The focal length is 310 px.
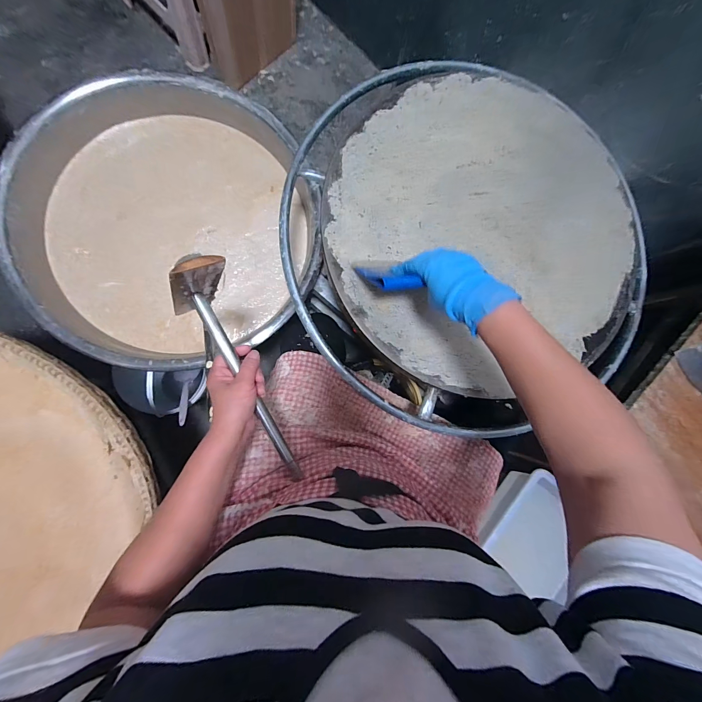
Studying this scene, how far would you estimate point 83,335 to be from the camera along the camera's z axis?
60.8 cm

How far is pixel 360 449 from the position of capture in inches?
21.00

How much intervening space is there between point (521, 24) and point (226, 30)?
2.580ft

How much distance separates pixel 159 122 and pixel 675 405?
1.198m

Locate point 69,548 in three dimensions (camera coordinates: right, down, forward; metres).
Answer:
(-0.477, 0.334, 0.533)

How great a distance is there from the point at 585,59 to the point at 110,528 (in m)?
1.453

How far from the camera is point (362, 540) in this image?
0.874ft

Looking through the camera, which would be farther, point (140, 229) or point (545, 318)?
point (140, 229)

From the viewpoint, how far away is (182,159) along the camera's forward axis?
0.726 m

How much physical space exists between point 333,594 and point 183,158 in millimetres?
880

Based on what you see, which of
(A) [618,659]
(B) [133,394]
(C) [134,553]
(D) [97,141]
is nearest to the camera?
(A) [618,659]

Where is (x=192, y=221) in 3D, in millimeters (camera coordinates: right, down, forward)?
(-356, -291, 704)

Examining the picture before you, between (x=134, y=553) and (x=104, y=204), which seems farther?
(x=104, y=204)

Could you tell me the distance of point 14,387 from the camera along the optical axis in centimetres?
54.9

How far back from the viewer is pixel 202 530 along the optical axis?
1.167 feet

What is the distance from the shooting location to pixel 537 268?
55.8 centimetres

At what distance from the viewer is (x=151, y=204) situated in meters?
0.696

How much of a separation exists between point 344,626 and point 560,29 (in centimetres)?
123.5

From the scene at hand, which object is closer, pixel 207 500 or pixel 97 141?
pixel 207 500

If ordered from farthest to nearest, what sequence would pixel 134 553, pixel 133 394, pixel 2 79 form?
pixel 2 79
pixel 133 394
pixel 134 553

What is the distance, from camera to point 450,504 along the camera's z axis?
1.695 feet

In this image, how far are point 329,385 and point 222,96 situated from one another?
64.5 centimetres

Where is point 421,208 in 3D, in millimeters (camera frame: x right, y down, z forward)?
(120, -241, 531)
